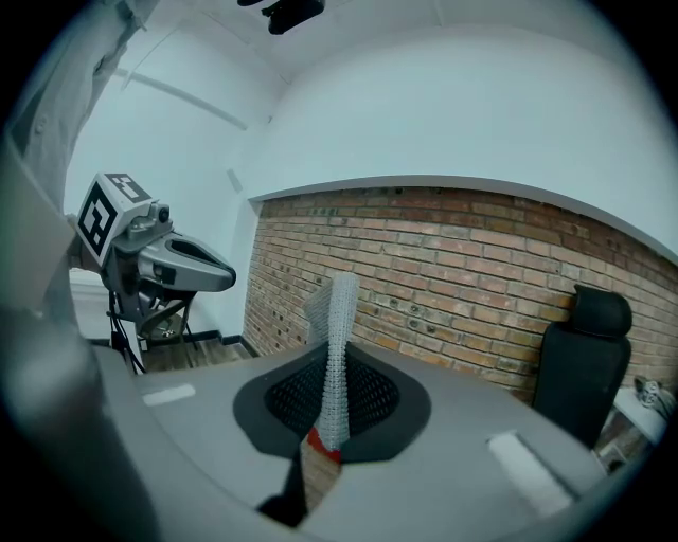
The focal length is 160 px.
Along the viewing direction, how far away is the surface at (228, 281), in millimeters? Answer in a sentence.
In this image, the depth of the surface at (228, 281) is roughly 155 mm.

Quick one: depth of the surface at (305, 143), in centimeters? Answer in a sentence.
The range from the camera to the surface at (305, 143) is 89.8 cm.

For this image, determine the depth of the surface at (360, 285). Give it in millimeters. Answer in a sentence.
The z-distance from the camera to the surface at (360, 285) is 778 mm.

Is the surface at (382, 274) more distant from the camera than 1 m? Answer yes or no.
No.

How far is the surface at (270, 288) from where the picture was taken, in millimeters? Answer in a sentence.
The distance between the lens and the surface at (270, 288) is 1193 mm.

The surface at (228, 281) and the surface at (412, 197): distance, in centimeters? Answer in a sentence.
The Euclidean distance from the surface at (228, 281) to the surface at (412, 197) measures 76.4 cm.

